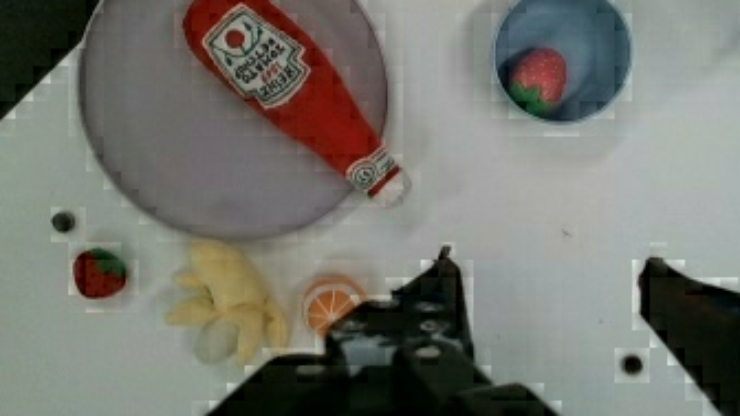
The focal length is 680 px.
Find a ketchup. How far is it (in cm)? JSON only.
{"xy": [285, 80], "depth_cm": 50.5}
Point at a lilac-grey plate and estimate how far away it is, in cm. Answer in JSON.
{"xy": [166, 166], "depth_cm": 55.2}
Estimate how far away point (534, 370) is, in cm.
55.6
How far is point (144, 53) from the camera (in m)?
0.55
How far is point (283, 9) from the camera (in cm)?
55.1
